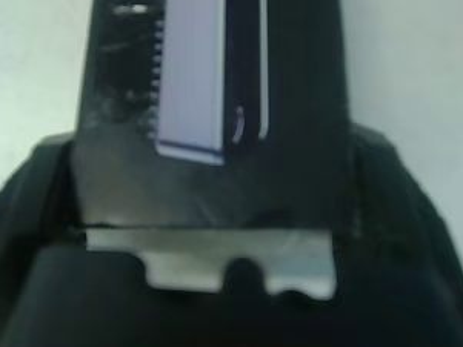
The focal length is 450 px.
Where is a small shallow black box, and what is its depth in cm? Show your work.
Position in the image: (214, 125)
Endpoints: (91, 19), (340, 19)
Size in the image = 340 - 91 = 249 px
True size ≈ 5.6 cm
Distance = focal length · true size / size in the image = 450 · 5.6 / 249 = 10.1 cm
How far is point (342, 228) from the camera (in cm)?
8.5
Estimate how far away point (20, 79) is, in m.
0.167
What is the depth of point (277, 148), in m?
0.091
